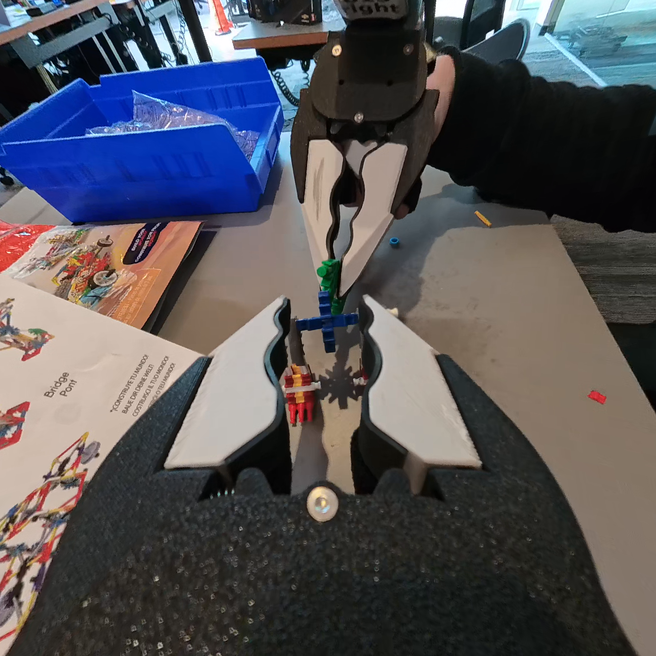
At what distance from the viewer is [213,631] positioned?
3.8 cm

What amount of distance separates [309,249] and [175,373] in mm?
218

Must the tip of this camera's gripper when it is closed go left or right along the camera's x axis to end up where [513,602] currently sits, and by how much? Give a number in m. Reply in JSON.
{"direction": "right", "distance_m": 0.027}

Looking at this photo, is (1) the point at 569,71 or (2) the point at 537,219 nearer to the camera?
(2) the point at 537,219

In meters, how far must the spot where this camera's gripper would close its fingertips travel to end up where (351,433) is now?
0.103

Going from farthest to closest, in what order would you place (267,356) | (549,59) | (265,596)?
(549,59), (267,356), (265,596)

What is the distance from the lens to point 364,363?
0.116 m

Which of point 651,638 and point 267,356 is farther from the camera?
point 651,638

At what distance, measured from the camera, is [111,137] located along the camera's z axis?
0.277m

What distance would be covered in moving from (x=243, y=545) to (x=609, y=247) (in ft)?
5.753

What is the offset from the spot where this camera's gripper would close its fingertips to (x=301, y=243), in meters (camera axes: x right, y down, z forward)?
(-0.030, -0.081, 0.162)

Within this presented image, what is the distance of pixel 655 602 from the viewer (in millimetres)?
139

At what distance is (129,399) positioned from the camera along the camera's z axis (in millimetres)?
113

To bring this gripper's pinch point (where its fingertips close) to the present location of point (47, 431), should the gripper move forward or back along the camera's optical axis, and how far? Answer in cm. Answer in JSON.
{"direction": "back", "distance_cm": 5.6}

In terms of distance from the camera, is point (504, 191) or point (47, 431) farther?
point (504, 191)

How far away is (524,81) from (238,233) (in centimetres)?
30.2

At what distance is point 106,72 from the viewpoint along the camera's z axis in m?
2.116

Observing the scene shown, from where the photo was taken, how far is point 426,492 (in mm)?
64

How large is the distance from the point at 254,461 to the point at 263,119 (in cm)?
51.1

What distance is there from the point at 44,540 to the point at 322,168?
8.47 inches

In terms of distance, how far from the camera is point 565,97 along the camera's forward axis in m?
0.230

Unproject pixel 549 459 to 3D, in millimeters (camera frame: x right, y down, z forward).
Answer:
(143, 84, 177)

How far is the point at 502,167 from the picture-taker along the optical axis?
0.261 metres

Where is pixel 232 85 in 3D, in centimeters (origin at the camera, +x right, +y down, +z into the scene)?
(-13.8, -35.1, 39.8)

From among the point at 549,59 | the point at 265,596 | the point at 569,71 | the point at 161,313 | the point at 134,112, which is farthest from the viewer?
the point at 549,59

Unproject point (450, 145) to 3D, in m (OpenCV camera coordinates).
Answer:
(0.111, -0.165, 0.249)

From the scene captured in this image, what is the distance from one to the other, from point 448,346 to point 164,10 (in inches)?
147.73
